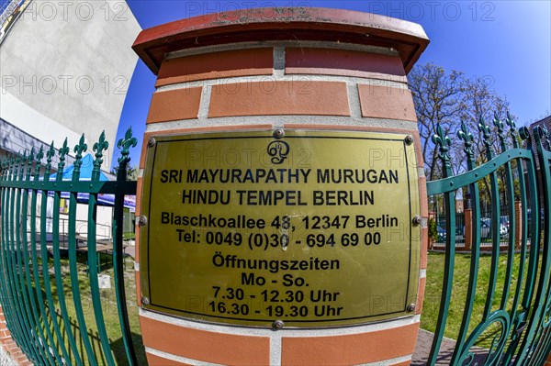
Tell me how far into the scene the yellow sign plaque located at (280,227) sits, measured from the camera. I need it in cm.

61.7 cm.

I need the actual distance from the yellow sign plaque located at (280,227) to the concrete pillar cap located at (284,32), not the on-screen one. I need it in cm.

35.0 cm.

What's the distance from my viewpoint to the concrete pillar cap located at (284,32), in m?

0.659 m.

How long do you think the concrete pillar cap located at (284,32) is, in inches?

20.2 in.

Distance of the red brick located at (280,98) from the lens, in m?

0.651 m.

